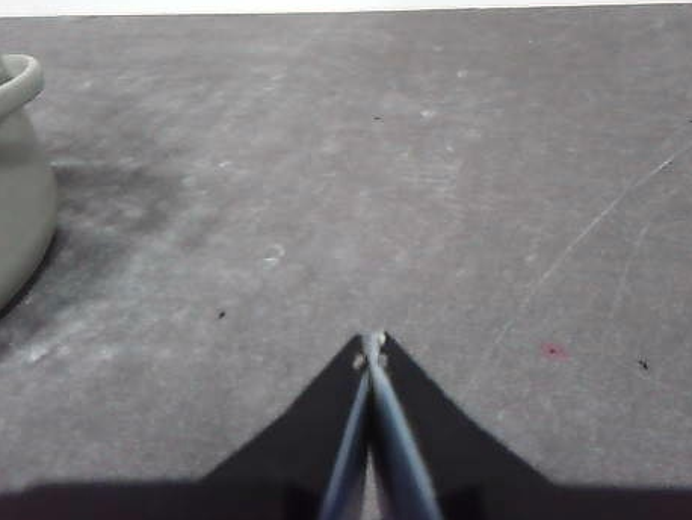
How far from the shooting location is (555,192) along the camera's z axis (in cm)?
40.4

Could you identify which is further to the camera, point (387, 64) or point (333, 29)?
point (333, 29)

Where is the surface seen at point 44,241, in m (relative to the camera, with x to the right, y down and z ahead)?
(-0.160, -0.010, 0.371)

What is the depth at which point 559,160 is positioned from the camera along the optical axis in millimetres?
435

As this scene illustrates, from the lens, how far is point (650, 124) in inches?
18.22

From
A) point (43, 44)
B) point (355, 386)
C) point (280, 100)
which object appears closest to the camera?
point (355, 386)

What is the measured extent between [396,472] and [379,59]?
0.569 meters

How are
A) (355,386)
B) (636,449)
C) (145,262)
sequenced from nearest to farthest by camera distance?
1. (355,386)
2. (636,449)
3. (145,262)

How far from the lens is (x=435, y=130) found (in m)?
0.489

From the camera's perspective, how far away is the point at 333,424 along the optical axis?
9.4 centimetres

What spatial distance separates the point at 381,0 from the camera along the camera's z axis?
2.455 feet

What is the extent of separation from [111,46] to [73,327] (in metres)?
0.479

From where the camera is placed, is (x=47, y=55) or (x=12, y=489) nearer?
(x=12, y=489)

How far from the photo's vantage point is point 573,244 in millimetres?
361

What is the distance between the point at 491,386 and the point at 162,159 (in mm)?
311

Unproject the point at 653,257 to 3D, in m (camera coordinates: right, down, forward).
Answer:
(0.157, -0.001, 0.343)

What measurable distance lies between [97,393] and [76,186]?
0.209m

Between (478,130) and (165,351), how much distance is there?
0.274 m

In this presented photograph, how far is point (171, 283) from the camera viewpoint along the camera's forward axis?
371 mm

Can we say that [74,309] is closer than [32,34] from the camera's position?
Yes

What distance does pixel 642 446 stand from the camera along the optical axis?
0.839 ft

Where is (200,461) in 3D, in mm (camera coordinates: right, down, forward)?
(-57, 78, 274)
